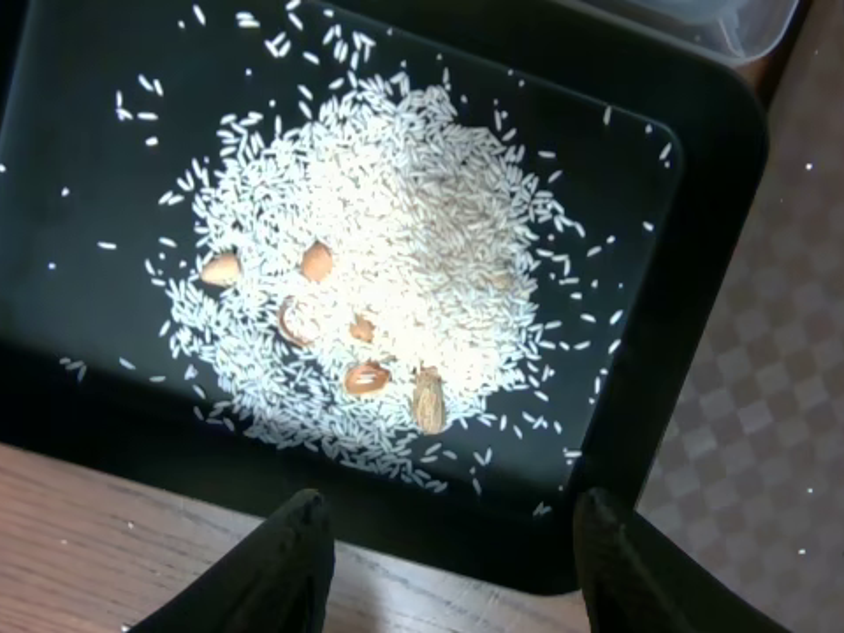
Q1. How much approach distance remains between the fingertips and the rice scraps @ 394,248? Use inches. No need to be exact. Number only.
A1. 5

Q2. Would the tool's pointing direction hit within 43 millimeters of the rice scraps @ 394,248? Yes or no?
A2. yes

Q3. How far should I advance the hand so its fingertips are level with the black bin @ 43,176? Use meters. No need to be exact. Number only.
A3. 0.14

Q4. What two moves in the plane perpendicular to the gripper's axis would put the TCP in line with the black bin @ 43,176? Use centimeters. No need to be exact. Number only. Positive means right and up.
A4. (-15, 3)

